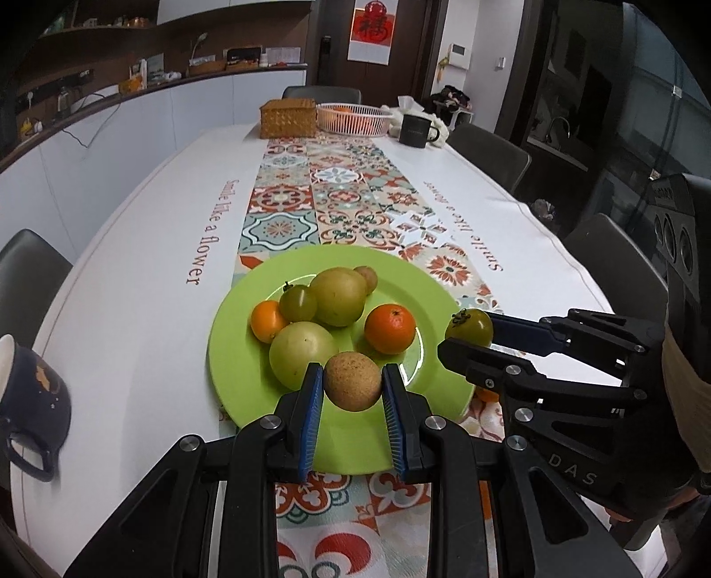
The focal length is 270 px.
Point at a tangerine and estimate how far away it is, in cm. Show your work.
Position in the image: (389, 329)
Edges: (386, 355), (393, 303)
Size in pixels = sqrt((393 - 386)^2 + (355 - 303)^2) = 52 px
Actual size ≈ 4.0 cm
Distance from the camera = focal length * actual size / size in pixels = 270 * 4.0 / 52 = 20.8 cm
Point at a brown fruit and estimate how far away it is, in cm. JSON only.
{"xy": [354, 381], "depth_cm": 10.2}
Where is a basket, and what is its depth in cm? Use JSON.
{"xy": [354, 118], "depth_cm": 65.1}
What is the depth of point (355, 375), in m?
0.103
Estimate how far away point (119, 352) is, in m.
0.187
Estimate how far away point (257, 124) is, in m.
0.786
